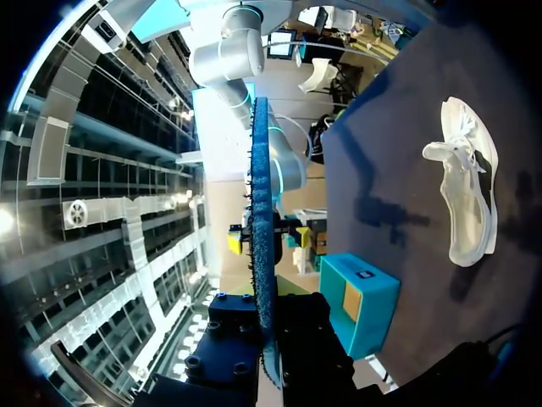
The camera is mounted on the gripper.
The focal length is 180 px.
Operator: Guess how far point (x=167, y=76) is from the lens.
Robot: 4.437 m
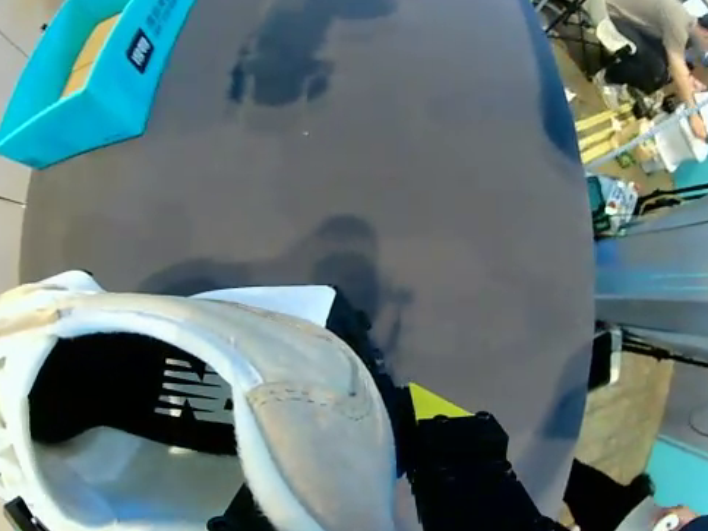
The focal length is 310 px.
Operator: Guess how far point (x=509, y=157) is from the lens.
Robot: 0.351 m
